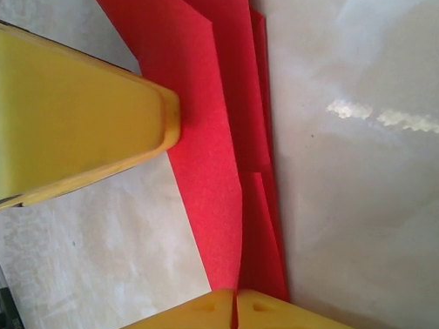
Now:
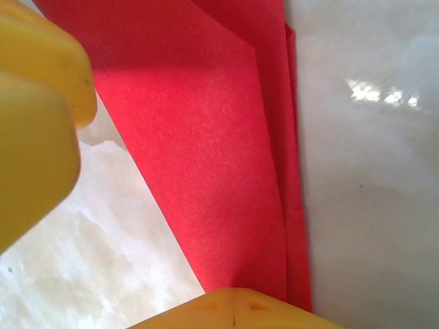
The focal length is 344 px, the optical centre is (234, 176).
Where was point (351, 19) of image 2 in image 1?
out of view
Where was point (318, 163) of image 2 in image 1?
[280, 119]
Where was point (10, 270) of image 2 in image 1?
[73, 244]
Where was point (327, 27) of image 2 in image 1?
[287, 3]
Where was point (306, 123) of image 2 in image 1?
[272, 86]
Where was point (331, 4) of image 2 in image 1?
out of view
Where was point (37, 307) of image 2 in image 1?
[88, 276]
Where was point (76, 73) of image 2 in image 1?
moved
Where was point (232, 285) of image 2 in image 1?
moved
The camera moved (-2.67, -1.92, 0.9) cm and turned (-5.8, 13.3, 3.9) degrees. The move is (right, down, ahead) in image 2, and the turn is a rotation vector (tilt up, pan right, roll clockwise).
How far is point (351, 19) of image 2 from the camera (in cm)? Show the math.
Match in image 1: out of view, so can't triangulate
Estimated depth ~ 6.3 cm
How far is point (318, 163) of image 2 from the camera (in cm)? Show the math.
Match in image 1: (280, 119)
Lens distortion: small
With the camera's turn undone = (280, 119) rotated by (5.8, -13.3, -3.9) degrees = (195, 82)
Shift in x = 195 - 318 = -123 px
Pixels from centre = 195 - 234 = -39 px
Depth = (focal length * move right - pixels from centre * move ahead) / shift = (344 * (-2.67) - (-39) * 0.9) / (-123) = (-918.48 - (-35.1)) / (-123) = -883.38 / (-123) = 7.2 cm
